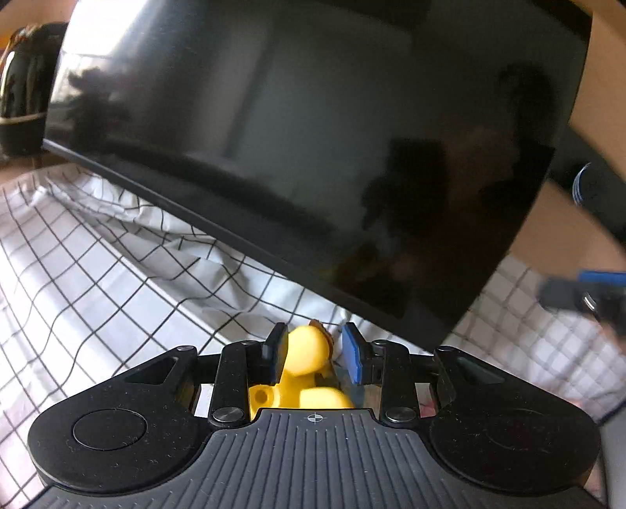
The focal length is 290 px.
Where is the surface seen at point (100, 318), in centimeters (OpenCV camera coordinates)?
(-20.7, 5.9, 22.4)

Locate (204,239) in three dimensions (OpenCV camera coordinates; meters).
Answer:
(-0.150, -0.026, 0.378)

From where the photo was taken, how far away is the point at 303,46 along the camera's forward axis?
0.228 meters

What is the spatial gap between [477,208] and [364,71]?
163 millimetres

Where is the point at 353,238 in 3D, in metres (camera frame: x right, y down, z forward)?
(0.038, -0.019, 0.289)

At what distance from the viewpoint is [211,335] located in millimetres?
253

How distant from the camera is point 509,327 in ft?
1.188

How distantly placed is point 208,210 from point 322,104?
178 millimetres

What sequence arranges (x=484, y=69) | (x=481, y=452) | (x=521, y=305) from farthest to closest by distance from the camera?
(x=521, y=305)
(x=484, y=69)
(x=481, y=452)

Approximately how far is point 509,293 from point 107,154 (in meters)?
0.643

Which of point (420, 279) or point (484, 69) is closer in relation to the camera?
point (484, 69)

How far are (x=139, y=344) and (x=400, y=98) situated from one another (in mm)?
322

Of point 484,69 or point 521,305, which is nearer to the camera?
point 484,69

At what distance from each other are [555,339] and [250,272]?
0.500 m

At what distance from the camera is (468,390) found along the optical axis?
6.5cm

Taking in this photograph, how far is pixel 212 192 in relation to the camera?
31.9cm

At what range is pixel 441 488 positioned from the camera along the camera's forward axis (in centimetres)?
3.7

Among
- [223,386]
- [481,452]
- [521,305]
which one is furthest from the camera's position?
[521,305]

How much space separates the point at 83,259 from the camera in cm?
25.9

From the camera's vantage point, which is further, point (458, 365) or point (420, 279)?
point (420, 279)

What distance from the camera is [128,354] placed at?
0.697 feet

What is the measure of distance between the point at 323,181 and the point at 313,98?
0.083 m

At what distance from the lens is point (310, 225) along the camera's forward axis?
29.8cm
